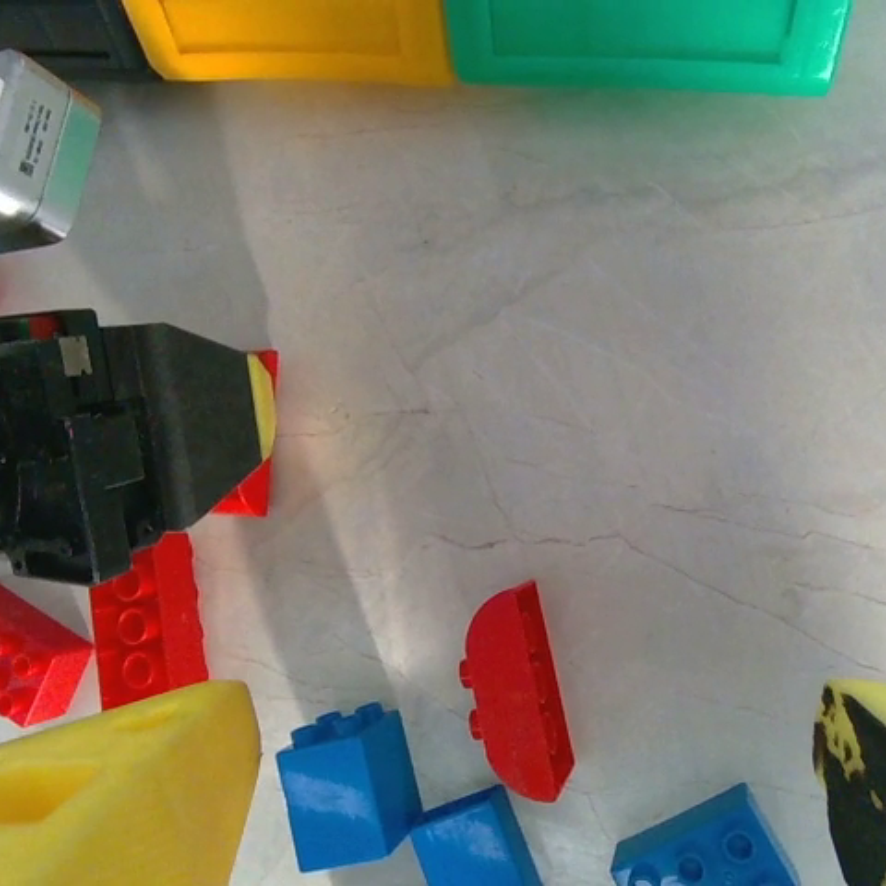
> If the red lego seen at (517,718) were pushed toward the left edge of the photo, would it get horizontally farther from the blue brick seen at (349,783)? Return JSON.
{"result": "no"}
> Should I tell a person facing the camera to turn to their right from the red lego seen at (517,718) to find the blue brick seen at (349,783)? Return JSON.
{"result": "yes"}
